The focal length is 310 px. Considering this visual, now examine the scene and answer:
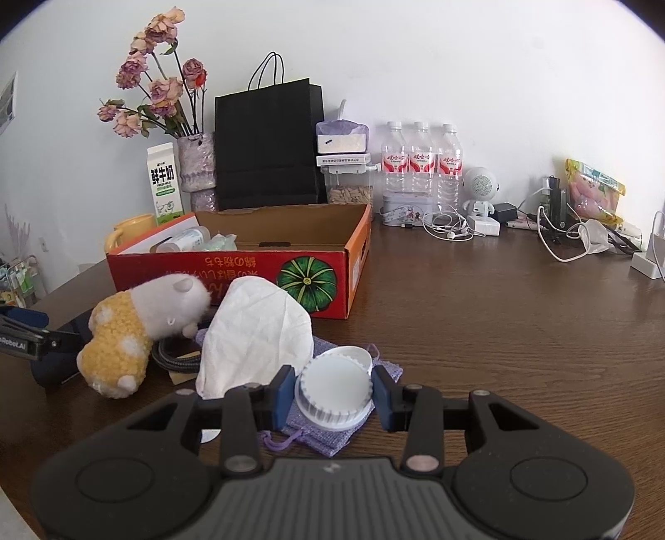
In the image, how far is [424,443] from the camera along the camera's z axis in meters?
0.063

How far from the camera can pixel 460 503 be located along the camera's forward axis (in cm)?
4.3

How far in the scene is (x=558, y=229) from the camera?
56.9 cm

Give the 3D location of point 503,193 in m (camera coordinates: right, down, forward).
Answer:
(0.418, -0.262, 0.647)

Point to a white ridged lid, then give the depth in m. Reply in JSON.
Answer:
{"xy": [333, 395], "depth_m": 0.126}

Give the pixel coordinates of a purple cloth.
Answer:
(327, 436)

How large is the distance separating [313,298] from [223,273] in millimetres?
97

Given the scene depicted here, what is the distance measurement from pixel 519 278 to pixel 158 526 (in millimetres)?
449

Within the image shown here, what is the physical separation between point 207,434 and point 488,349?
0.234m

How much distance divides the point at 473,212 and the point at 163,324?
658 mm

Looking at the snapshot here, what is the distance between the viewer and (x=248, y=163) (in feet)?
2.111

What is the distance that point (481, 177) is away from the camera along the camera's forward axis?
1.943 feet

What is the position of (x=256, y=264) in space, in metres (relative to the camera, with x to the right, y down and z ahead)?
(-0.073, -0.034, 0.289)

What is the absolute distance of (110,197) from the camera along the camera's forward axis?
89.6 cm

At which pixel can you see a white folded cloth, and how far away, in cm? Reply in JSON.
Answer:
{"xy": [258, 337], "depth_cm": 21.9}

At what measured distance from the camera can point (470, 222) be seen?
1.872 ft

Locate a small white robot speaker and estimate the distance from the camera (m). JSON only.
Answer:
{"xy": [480, 191], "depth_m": 0.606}

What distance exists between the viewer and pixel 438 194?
25.45 inches

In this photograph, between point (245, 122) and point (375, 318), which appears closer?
point (375, 318)

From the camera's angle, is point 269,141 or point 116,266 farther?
point 269,141

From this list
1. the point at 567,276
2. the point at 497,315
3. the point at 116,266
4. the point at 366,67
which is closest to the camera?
the point at 497,315
